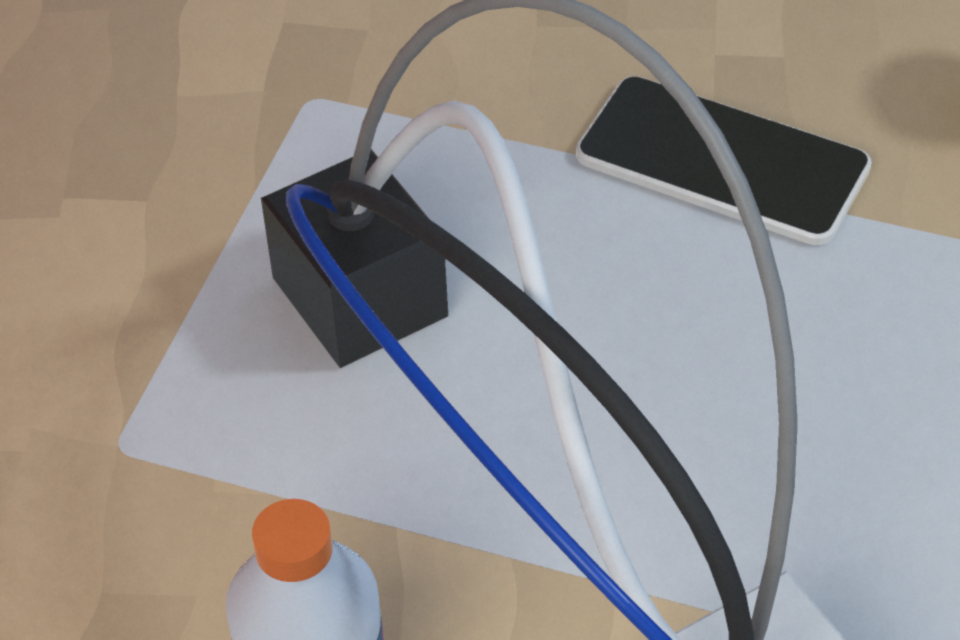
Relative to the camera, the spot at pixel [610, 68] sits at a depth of 123.7 cm.
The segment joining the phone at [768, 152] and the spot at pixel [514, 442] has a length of 23.1 cm.
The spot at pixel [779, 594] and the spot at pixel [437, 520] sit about 18.4 cm from each other.
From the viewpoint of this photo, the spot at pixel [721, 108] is 120.2 cm away.
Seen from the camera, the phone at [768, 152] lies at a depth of 117.9 cm.
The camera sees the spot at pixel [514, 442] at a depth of 106.9 cm.
